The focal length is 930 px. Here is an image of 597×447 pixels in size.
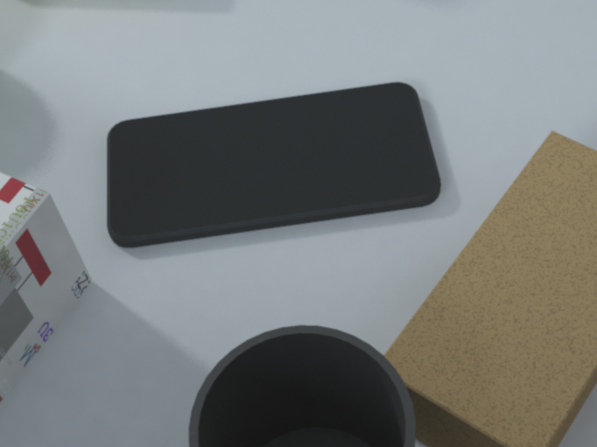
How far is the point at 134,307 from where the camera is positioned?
0.414m

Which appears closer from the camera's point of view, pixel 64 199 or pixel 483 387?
pixel 483 387

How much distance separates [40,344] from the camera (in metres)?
0.403

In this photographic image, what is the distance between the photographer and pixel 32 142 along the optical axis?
0.475 m

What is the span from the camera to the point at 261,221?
427 millimetres

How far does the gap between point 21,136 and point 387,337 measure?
21.9 centimetres

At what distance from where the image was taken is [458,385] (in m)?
0.334

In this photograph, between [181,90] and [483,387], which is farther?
[181,90]

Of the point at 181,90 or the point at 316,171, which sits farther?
the point at 181,90

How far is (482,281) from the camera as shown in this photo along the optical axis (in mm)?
358

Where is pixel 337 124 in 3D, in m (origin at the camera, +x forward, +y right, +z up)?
(0.456, 0.019, 0.048)

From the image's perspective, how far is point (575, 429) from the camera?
36.7 centimetres

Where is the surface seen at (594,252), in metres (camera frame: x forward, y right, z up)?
(0.362, 0.115, -0.011)

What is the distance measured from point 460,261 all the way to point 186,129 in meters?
0.166

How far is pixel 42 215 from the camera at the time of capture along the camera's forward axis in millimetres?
370

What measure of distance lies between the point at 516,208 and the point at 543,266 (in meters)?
0.029

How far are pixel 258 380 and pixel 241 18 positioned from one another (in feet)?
0.838
